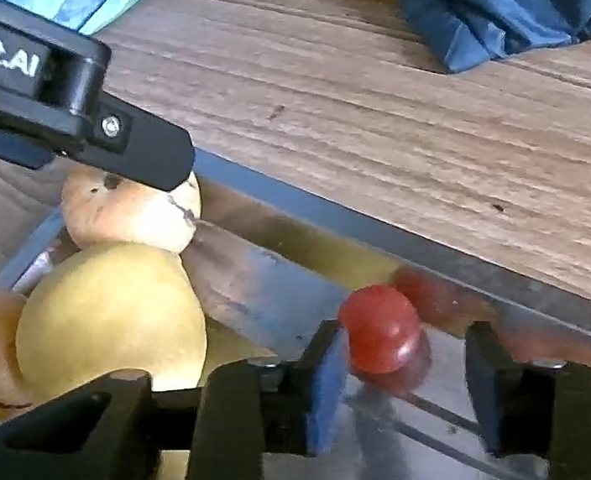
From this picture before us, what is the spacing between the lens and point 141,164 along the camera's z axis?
0.164 m

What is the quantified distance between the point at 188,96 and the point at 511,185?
0.563 feet

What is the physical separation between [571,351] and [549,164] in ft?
0.259

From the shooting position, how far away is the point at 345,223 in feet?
0.705

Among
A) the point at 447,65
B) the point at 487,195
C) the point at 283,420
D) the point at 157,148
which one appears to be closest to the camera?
the point at 283,420

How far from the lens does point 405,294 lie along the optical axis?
19.9cm

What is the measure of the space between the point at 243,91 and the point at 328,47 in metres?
0.046

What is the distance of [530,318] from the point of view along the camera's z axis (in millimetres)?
172

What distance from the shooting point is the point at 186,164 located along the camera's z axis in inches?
6.93

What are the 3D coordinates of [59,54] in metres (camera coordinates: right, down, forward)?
(-0.051, -0.037, 0.121)

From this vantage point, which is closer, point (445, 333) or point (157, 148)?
point (157, 148)

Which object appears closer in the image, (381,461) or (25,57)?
(25,57)

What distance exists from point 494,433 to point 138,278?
0.118m

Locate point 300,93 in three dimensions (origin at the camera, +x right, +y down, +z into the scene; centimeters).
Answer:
(0.2, -6.6, 28.1)

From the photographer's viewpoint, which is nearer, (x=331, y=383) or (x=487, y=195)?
(x=331, y=383)

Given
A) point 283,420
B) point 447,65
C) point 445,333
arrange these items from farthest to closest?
1. point 447,65
2. point 445,333
3. point 283,420

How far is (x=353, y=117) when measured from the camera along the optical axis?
260mm

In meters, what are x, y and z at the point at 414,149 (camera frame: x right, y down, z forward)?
(0.046, -0.035, 0.239)

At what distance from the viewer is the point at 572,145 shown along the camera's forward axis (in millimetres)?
213

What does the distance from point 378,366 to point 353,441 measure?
2.6cm

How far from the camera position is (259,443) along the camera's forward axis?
76 mm

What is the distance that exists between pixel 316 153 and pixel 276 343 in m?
0.083

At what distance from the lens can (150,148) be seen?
0.166 metres
